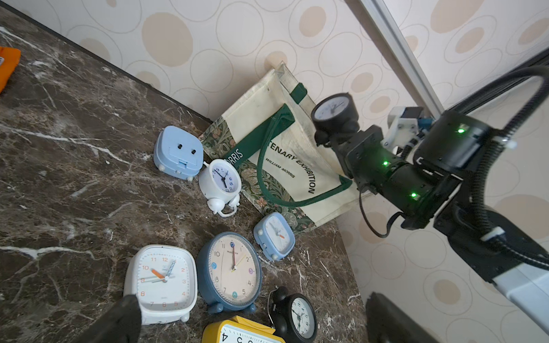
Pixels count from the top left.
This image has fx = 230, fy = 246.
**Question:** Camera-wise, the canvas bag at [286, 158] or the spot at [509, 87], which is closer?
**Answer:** Looks like the canvas bag at [286, 158].

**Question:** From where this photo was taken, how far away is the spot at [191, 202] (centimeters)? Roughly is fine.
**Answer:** Roughly 44 cm.

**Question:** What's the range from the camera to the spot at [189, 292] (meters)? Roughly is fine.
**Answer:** The spot at [189, 292] sits about 0.31 m away.

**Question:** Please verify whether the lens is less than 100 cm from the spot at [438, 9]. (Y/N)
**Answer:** Y.

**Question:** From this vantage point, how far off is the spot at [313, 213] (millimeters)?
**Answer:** 540 mm from the camera.

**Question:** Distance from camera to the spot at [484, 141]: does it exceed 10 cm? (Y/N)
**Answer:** Y.

